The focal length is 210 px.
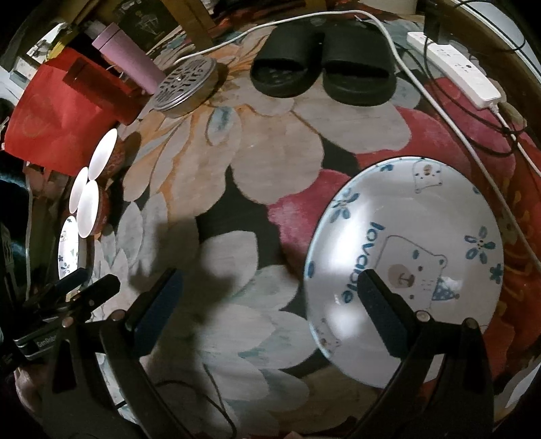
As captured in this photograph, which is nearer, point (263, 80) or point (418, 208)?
point (418, 208)

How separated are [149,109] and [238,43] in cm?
24.0

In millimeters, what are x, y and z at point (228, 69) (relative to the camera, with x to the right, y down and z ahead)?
(-69, -263, 303)

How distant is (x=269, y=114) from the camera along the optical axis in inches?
9.59

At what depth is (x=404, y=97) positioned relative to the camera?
192 millimetres

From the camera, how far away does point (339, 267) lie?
153mm

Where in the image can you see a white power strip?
[456,67]

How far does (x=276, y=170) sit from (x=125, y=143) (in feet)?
1.19

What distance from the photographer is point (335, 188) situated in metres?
0.20

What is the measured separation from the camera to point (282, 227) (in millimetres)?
203

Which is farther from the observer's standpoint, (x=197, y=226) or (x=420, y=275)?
(x=197, y=226)

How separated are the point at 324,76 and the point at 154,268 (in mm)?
334

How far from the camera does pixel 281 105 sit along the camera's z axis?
0.794 feet

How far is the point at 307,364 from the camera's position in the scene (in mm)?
159

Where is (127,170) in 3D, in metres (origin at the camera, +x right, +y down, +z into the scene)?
(-0.262, -0.084, 0.321)

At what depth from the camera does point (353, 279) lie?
0.15 m

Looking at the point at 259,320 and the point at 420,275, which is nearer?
the point at 420,275

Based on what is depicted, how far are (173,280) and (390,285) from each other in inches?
6.24
